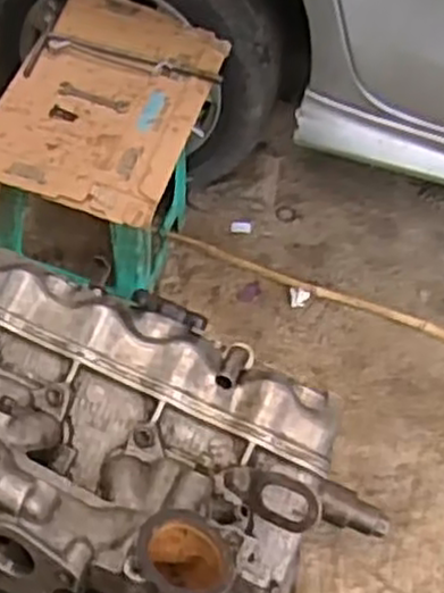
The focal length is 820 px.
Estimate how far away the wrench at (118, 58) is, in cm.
131.4
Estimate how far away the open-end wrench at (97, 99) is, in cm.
127.1
